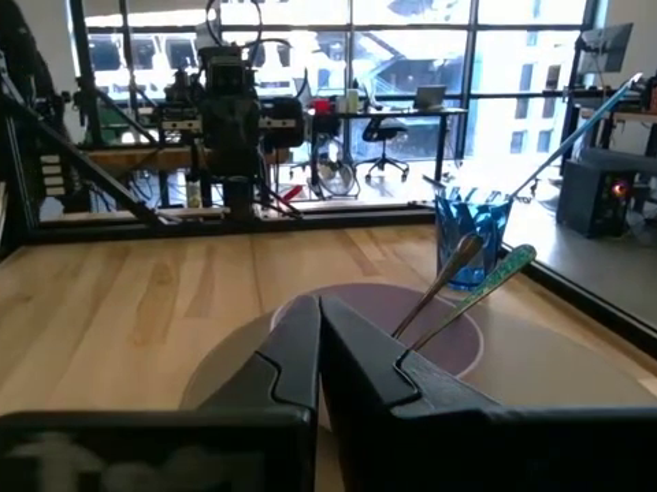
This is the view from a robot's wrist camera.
[request] Distance of the point at (567, 271) from the lens (centimeters)? No need to be exact. Number only.
[reply] 277
[request] Distance of the point at (311, 40) from the lens (centimeters)? No need to be exact. Number only.
[reply] 383
[request] Distance of the point at (591, 149) from the lens (centimeters)? No need to be exact. Number only.
[reply] 356
[request] Distance of the point at (590, 258) from the lens (centimeters)? No need to be exact. Number only.
[reply] 297
[request] Distance of the point at (385, 85) from the lens (centimeters)? No need to be exact. Number only.
[reply] 411
[request] Distance of the point at (549, 369) from the lens (centimeters)? No need to be exact. Number only.
[reply] 41
[request] How far off is the point at (205, 86) from whoever took this picture (centimeters)? No need to be exact. Number only.
[reply] 56
